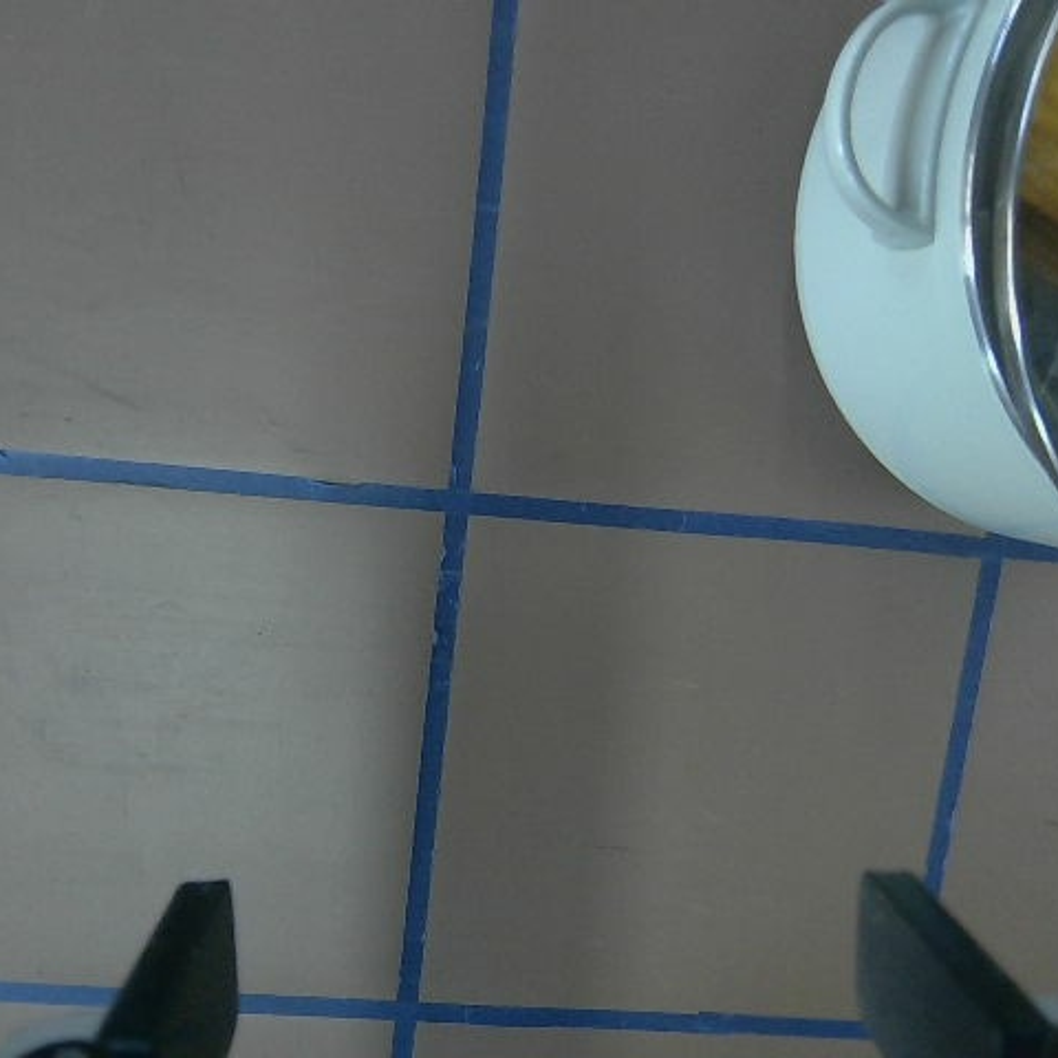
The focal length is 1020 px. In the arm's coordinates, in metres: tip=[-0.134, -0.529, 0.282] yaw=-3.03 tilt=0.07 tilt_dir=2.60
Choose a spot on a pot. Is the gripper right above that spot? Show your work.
Pot: pixel (984, 347)
Where the gripper would land: (448, 568)
Error right in the picture ≈ 0.145 m
Error up in the picture ≈ 0.089 m
Picture right, in the arm's axes = (cos(yaw), sin(yaw)) = (cos(-3.03), sin(-3.03)) = (-0.994, -0.111)
Picture up, in the arm's axes = (-sin(yaw), cos(yaw)) = (0.111, -0.994)
Move = error right * picture right + error up * picture up = 0.145 * (-0.994, -0.111) + 0.089 * (0.111, -0.994) = (-0.134, -0.105) m
New position = tip + move = (-0.134, -0.529) + (-0.134, -0.105) = (-0.268, -0.634) m
Length of the move = sqrt((-0.134)^2 + (-0.105)^2) = 0.170 m
Lined up (within 0.02 m)? 0.170 >= 0.02, so no
